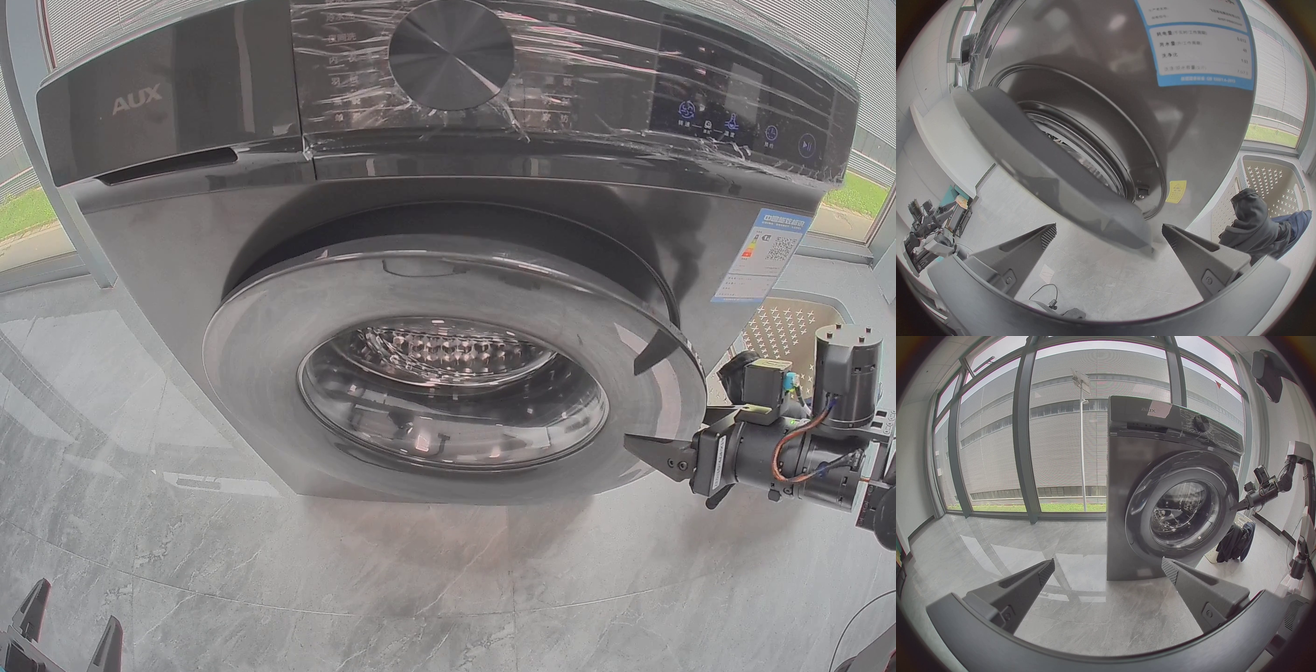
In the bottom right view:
How far is the spot at (1172, 454) from where the picture was taken? Tell me briefly. -> That's 30 cm.
I want to know how far the spot at (1071, 563) is from the camera. Tell me briefly. -> It's roughly 71 cm from the lens.
Work out how far the spot at (1152, 588) is from the spot at (1169, 437). Tell me briefly. -> Just about 74 cm.
